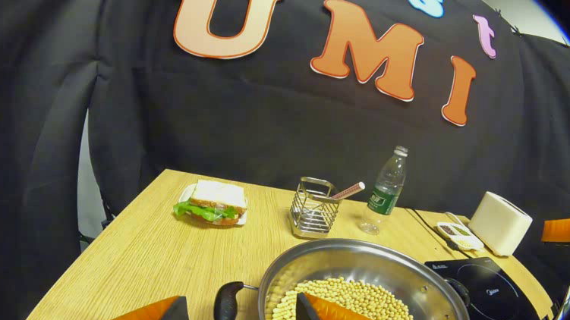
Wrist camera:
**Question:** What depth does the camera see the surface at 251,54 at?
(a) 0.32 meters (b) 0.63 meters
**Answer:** (b)

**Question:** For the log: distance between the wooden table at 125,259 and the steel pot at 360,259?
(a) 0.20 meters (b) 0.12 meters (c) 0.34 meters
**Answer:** (c)

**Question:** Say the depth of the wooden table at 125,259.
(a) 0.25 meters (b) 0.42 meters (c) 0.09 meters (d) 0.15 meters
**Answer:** (a)

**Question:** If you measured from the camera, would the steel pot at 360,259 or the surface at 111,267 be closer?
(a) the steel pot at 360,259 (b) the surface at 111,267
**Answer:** (b)

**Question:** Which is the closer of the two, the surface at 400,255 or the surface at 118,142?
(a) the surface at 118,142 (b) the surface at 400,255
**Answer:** (b)

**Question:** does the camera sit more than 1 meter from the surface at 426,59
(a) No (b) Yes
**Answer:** (a)

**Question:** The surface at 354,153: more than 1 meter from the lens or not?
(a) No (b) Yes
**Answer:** (a)

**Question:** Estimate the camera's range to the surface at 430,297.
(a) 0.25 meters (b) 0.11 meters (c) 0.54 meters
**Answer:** (a)

